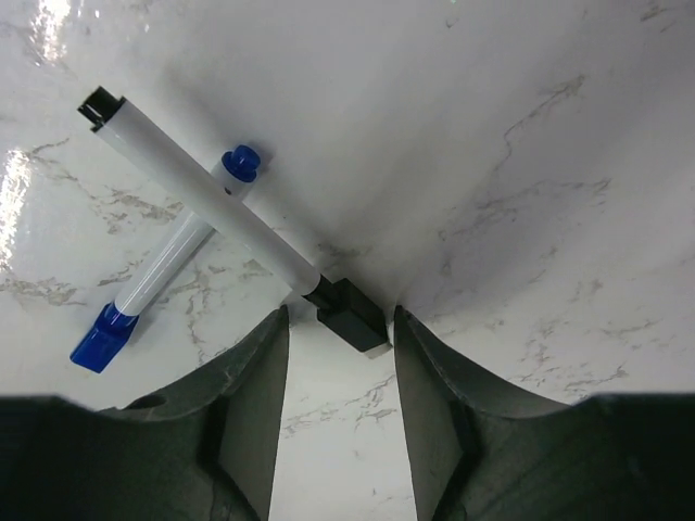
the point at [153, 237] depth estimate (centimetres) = 12.9
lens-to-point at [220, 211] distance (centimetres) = 10.3
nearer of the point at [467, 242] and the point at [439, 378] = point at [439, 378]
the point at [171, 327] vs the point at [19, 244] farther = point at [171, 327]
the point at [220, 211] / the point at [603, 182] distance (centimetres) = 10.2
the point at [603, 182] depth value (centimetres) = 11.6
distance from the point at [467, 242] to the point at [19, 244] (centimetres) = 14.0
